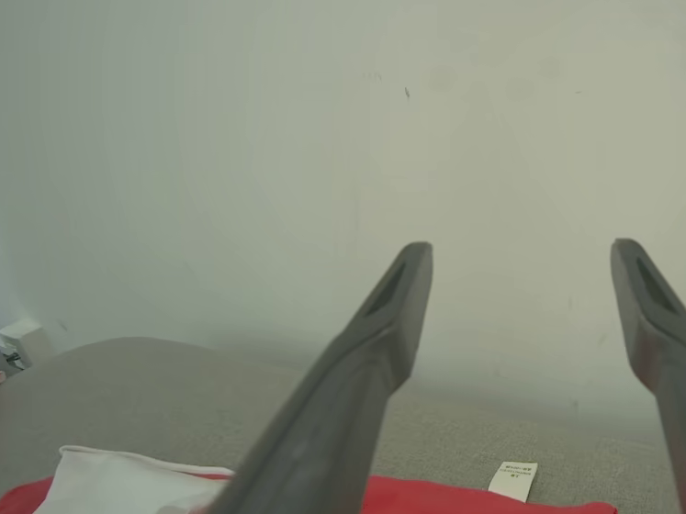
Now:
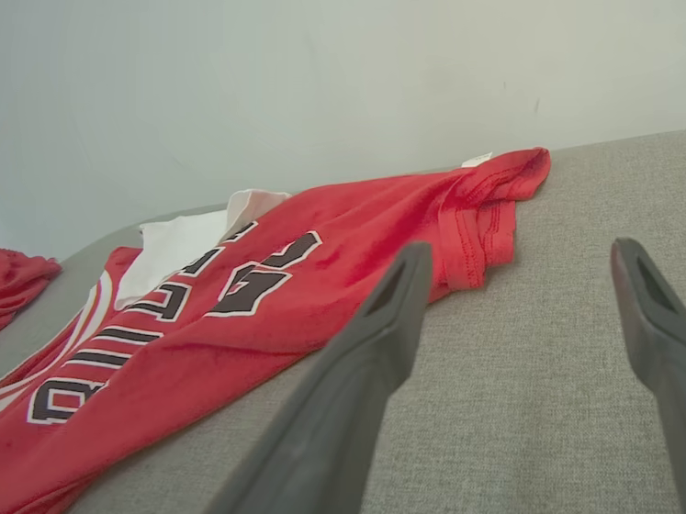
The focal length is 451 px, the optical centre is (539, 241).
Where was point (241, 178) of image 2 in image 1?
[270, 311]
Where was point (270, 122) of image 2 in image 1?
[314, 267]
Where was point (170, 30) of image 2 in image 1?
[235, 154]
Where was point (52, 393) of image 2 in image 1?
out of view
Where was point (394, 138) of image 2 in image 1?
[445, 320]
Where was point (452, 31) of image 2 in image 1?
[540, 231]
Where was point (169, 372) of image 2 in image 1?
out of view
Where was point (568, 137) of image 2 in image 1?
hidden
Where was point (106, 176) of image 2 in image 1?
[140, 268]
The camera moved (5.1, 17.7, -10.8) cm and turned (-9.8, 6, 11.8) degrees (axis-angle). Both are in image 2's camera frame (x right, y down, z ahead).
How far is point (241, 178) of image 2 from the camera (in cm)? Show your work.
Same point in image 1: (270, 311)
Lens distortion: small
Corrected for the turn = (270, 311) rotated by (9.8, -6, -11.8) degrees = (223, 297)
Parallax in y = 297 - 178 = 119 px
Pixels from centre = 297 - 241 = 56 px
Depth = (focal length * move down - pixels from centre * move ahead) / parallax = (451 * 17.7 - 56 * (-10.8)) / 119 = (7982.7 - (-604.8)) / 119 = 8587.5 / 119 = 72.2 cm
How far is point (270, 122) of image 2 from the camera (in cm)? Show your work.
Same point in image 1: (314, 267)
Lens distortion: small
Corrected for the turn = (314, 267) rotated by (9.8, -6, -11.8) degrees = (256, 243)
Parallax in y = 243 - 122 = 121 px
Pixels from centre = 243 - 241 = 2 px
Depth = (focal length * move down - pixels from centre * move ahead) / parallax = (451 * 17.7 - 2 * (-10.8)) / 121 = (7982.7 - (-21.6)) / 121 = 8004.3 / 121 = 66.2 cm
